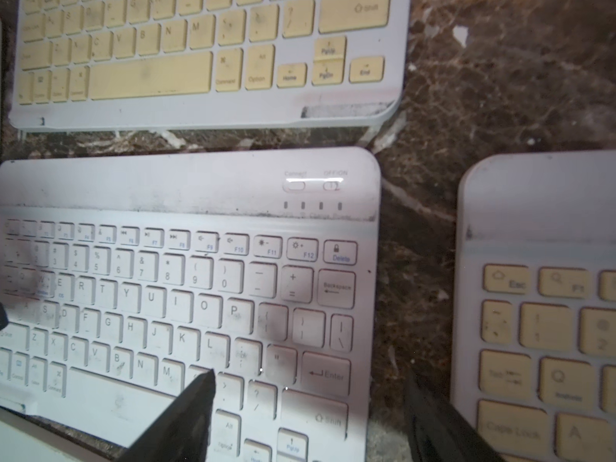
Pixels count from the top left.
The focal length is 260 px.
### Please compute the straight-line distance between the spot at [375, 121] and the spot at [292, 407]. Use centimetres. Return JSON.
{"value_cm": 12.3}

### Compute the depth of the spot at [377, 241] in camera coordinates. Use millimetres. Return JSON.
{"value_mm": 108}

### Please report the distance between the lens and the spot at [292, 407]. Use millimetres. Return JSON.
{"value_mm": 117}

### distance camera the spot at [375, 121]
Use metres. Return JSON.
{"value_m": 0.108}

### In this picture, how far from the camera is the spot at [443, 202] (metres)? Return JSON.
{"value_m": 0.103}

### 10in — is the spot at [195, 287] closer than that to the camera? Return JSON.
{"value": true}

